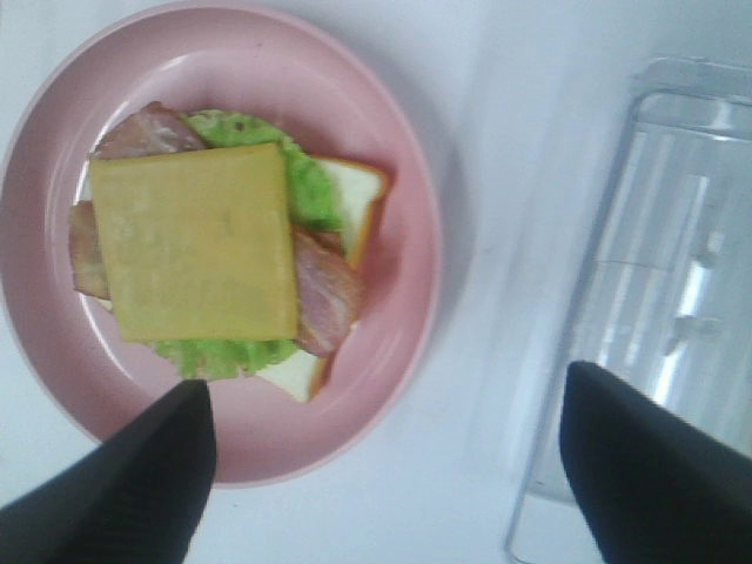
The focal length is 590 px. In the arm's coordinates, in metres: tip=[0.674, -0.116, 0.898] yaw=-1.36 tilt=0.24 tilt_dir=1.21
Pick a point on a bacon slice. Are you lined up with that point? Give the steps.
Bacon slice: at (330, 288)
Going straight down, the gripper lands at: (430, 272)
Offset right in the image ~ -0.038 m
Offset up in the image ~ -0.007 m
Image right, in the arm's axes = (cos(yaw), sin(yaw)) = (cos(-1.36), sin(-1.36)) = (0.209, -0.978)
Image up, in the arm's axes = (-sin(yaw), cos(yaw)) = (0.978, 0.209)
Move = offset right * image right + offset up * image up = -0.038 * (0.209, -0.978) + (-0.007) * (0.978, 0.209) = (-0.015, 0.036) m
Target = tip + move = (0.674, -0.116) + (-0.015, 0.036) = (0.659, -0.080) m
Distance to move = sqrt((-0.015)**2 + 0.036**2) = 0.039 m
Lined up (within 0.02 m)? 0.039 >= 0.02, so no
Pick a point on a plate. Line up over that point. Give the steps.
Plate: at (192, 55)
Going straight down, the gripper lands at: (430, 272)
Offset right in the image ~ -0.110 m
Offset up in the image ~ 0.085 m
Image right, in the arm's axes = (cos(yaw), sin(yaw)) = (cos(-1.36), sin(-1.36)) = (0.209, -0.978)
Image up, in the arm's axes = (-sin(yaw), cos(yaw)) = (0.978, 0.209)
Move = offset right * image right + offset up * image up = -0.110 * (0.209, -0.978) + 0.085 * (0.978, 0.209) = (0.060, 0.125) m
Target = tip + move = (0.674, -0.116) + (0.060, 0.125) = (0.734, 0.009) m
Distance to move = sqrt(0.060**2 + 0.125**2) = 0.139 m
Lined up to begin with (within 0.02 m)? 0.139 >= 0.02, so no
